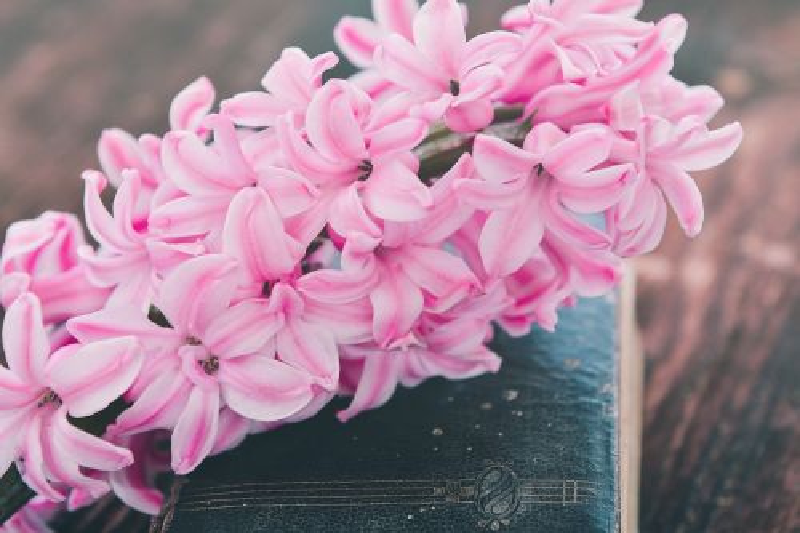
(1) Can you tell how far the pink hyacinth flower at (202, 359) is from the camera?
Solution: 0.240m
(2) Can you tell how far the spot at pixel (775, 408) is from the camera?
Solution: 0.346m
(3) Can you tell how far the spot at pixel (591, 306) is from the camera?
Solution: 0.306m
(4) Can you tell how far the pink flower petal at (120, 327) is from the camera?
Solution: 0.238m
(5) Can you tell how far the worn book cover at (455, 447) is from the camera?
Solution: 0.269m
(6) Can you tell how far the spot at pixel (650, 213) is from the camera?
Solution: 0.240m
